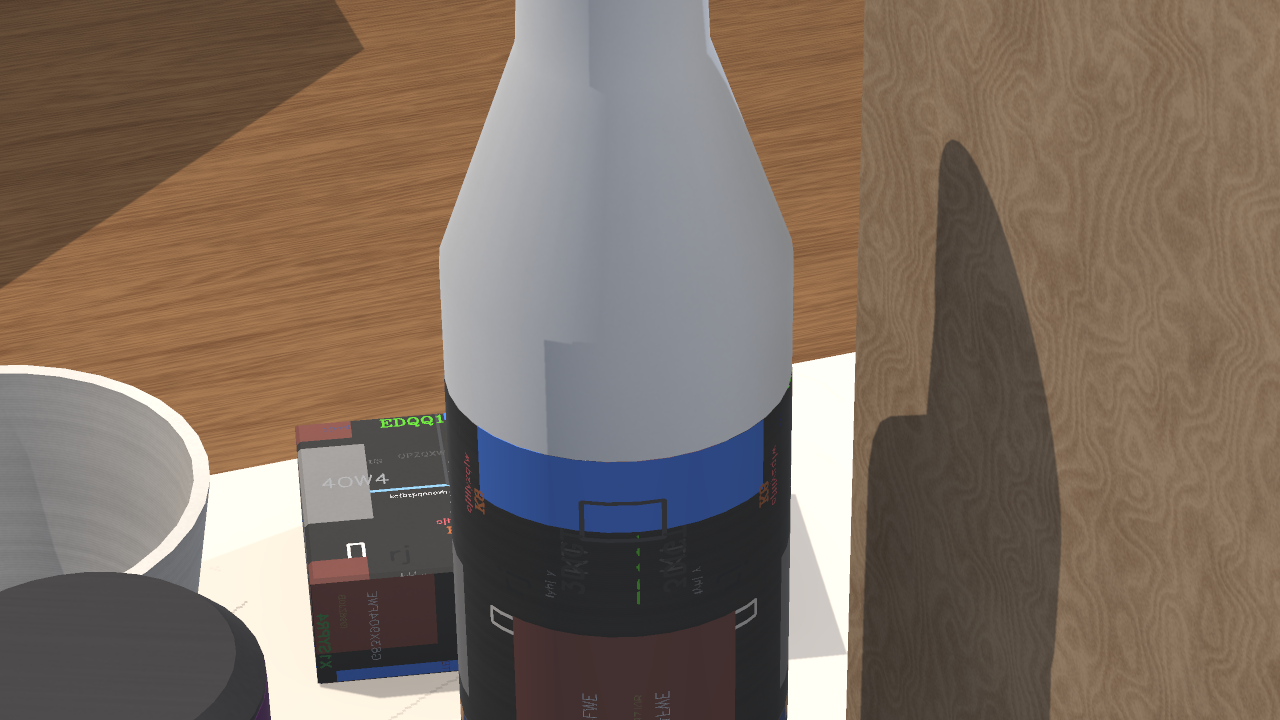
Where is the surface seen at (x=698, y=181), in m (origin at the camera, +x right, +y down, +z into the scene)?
(0.009, -0.029, 0.541)

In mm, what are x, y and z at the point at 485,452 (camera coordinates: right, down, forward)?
(-26, 16, 564)

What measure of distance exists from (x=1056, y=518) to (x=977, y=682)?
53 mm

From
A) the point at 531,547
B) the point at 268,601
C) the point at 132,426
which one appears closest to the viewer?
the point at 531,547

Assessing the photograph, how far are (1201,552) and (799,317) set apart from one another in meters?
1.504

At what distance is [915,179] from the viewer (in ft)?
1.854

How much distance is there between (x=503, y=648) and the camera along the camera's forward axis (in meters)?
0.583

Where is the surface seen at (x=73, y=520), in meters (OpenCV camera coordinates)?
(-0.111, 0.031, 0.657)

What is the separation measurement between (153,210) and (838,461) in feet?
4.650

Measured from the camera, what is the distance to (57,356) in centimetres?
197.9

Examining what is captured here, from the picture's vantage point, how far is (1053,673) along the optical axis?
0.560 meters

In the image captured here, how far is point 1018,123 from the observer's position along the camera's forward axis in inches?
20.74

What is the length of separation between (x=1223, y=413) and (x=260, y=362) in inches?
59.57

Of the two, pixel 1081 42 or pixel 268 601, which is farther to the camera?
pixel 268 601

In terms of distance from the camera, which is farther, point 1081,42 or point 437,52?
point 437,52

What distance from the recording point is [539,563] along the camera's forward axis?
1.864ft

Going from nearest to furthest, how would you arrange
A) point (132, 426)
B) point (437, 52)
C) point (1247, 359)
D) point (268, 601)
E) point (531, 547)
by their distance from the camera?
point (1247, 359), point (531, 547), point (132, 426), point (268, 601), point (437, 52)

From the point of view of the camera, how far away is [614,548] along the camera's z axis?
563 mm

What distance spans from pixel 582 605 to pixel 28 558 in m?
0.145

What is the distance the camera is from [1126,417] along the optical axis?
51.7 centimetres

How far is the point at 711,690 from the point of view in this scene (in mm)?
584

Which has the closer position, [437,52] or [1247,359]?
[1247,359]

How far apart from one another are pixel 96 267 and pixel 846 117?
0.509 m
